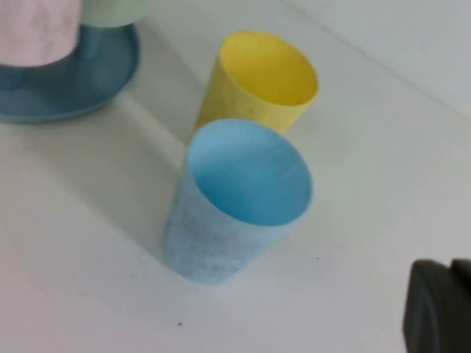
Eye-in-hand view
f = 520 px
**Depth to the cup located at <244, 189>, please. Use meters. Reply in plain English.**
Seen from the camera, the cup located at <244, 189> lies at a depth of 0.335 meters.

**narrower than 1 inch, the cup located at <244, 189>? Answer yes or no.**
No

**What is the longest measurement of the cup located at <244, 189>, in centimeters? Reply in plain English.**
The actual length of the cup located at <244, 189> is close to 10.2 centimeters.

